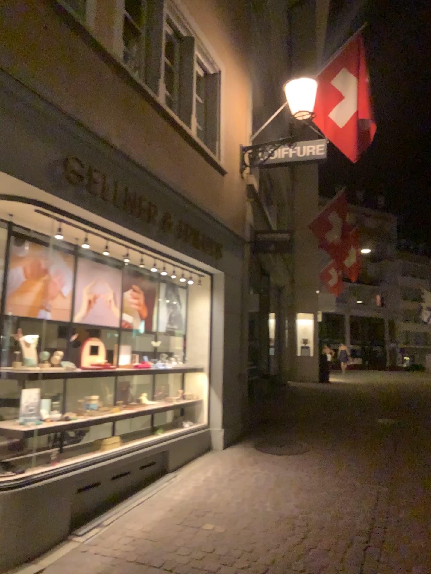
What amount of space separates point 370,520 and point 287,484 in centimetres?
97

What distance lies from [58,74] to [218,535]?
11.8 ft

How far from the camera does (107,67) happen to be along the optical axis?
4.12 metres

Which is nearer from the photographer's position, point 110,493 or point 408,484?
point 110,493

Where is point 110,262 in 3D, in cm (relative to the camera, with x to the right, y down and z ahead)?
(-108, -19, 499)

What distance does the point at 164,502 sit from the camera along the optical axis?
422cm

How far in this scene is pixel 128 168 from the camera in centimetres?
428

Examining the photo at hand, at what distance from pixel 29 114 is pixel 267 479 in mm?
3869

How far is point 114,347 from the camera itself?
16.3 feet

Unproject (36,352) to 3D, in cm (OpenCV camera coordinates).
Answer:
(-142, 57, 384)

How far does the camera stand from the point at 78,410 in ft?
14.2

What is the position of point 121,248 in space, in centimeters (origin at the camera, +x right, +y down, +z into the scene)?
(-89, -30, 460)

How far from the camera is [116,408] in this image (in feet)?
15.7

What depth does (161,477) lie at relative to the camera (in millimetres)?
4930

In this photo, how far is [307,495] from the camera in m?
4.38

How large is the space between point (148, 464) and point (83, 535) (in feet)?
4.19

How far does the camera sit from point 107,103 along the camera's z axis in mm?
4109

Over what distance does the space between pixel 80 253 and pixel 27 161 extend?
1511 millimetres

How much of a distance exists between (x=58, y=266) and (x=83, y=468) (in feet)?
5.56
